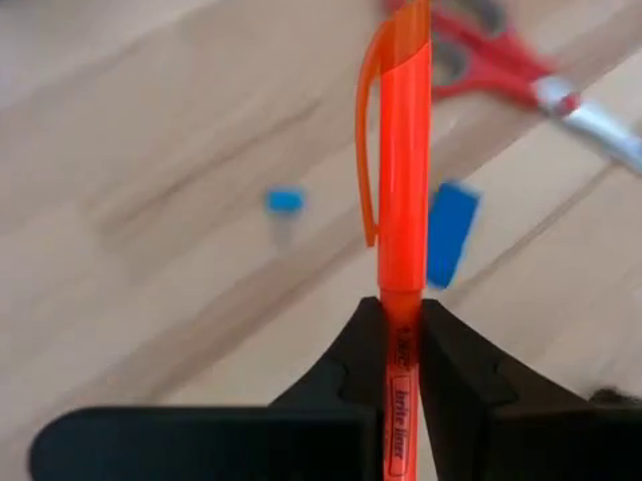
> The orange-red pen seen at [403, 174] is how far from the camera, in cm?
8.7
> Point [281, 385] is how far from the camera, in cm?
18.8
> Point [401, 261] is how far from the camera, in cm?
9.1
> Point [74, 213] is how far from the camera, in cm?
18.8
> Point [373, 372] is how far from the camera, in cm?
6.7
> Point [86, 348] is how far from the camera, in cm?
18.1
